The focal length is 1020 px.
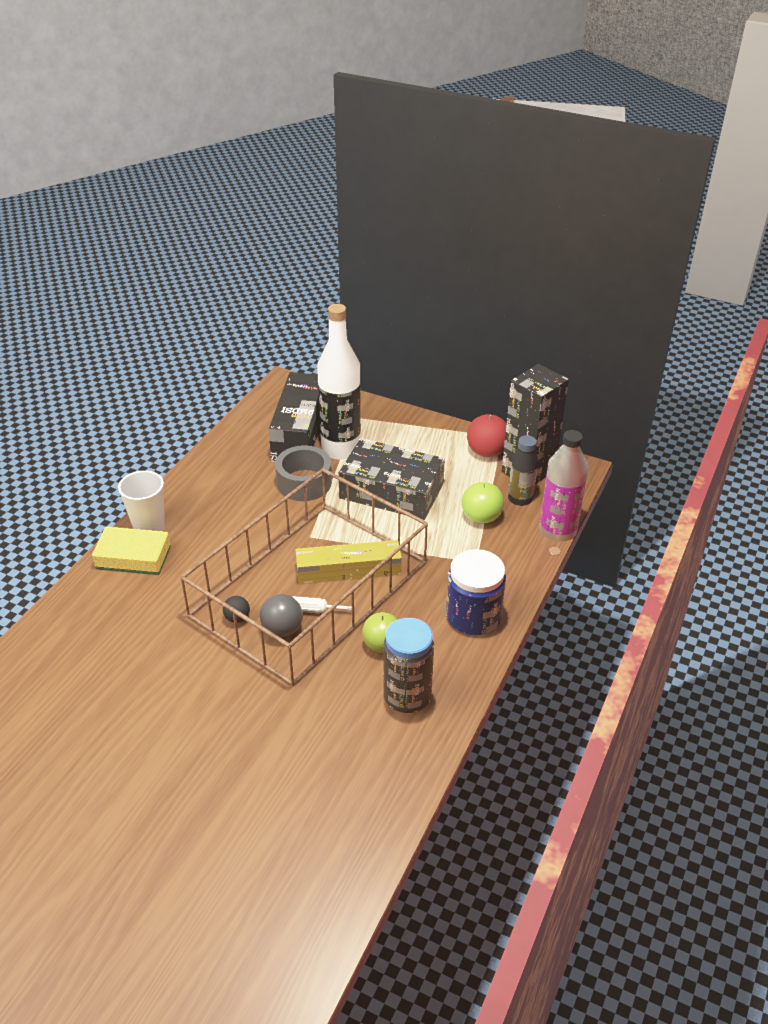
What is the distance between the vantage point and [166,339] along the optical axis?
3.381 meters

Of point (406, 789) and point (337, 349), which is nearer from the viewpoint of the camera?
point (406, 789)

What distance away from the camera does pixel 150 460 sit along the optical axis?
9.535ft

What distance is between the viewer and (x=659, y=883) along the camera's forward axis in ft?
6.411

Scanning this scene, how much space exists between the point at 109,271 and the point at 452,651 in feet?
8.704

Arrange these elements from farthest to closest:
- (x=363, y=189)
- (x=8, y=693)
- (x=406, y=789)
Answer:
1. (x=363, y=189)
2. (x=8, y=693)
3. (x=406, y=789)

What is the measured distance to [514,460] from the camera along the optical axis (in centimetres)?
177.2

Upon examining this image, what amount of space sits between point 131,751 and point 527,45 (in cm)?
492.7

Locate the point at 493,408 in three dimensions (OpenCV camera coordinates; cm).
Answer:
(25.4, -24.0, 236.5)

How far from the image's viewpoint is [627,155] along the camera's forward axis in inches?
73.67

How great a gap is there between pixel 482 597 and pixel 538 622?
95.7 cm

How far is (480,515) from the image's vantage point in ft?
5.739

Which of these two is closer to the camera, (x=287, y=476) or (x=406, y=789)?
(x=406, y=789)

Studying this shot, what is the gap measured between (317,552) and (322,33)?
12.104ft

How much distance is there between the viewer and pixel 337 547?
5.523 feet

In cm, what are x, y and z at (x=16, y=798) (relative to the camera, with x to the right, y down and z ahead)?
(-49.5, 38.6, 137.5)

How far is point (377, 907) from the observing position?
1.263 meters
